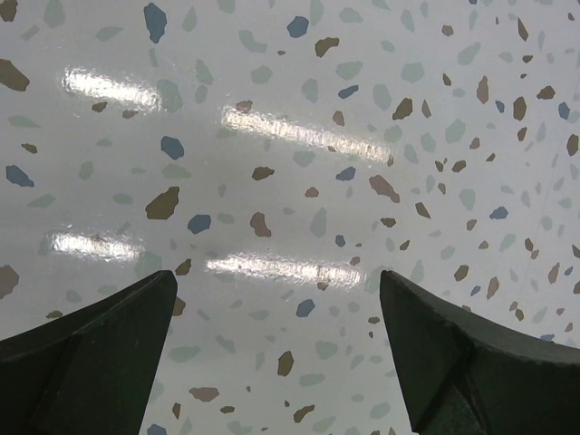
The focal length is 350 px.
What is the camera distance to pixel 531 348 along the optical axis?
0.069 meters

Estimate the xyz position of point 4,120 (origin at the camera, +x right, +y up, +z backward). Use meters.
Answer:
(-0.163, 0.056, -0.195)

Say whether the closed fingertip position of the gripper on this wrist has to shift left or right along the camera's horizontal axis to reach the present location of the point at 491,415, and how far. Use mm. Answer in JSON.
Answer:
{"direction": "right", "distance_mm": 46}

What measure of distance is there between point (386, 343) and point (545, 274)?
0.172 metres

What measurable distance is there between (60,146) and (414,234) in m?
0.251

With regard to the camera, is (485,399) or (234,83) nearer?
(485,399)

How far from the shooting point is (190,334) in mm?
243

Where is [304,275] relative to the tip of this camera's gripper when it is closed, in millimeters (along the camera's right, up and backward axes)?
(14, -16, -111)

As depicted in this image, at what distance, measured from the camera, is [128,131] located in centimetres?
21.3

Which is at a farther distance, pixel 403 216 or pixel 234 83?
pixel 403 216

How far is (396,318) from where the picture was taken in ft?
0.414

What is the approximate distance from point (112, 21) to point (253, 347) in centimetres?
22.8

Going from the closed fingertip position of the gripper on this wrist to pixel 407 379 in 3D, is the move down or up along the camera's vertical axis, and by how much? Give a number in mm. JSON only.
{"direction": "down", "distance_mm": 28}

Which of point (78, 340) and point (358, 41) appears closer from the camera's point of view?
point (78, 340)

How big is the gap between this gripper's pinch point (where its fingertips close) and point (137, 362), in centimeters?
6.0

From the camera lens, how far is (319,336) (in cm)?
27.1

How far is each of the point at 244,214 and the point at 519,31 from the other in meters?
0.263

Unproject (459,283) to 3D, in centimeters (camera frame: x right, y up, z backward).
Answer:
(14.0, -5.4, -30.1)

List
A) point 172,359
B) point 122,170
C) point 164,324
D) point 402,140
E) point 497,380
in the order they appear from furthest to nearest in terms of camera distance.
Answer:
point 402,140, point 172,359, point 122,170, point 164,324, point 497,380

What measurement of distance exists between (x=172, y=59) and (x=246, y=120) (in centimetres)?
5.7

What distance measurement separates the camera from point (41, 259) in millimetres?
211

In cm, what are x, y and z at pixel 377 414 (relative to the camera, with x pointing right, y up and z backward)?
(6.9, -16.5, -29.8)

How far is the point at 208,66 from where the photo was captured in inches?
8.66

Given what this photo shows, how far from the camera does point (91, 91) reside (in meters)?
0.204

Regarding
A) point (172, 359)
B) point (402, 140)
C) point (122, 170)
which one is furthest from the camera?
point (402, 140)

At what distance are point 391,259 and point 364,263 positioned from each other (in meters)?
0.023

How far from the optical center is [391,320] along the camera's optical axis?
133mm
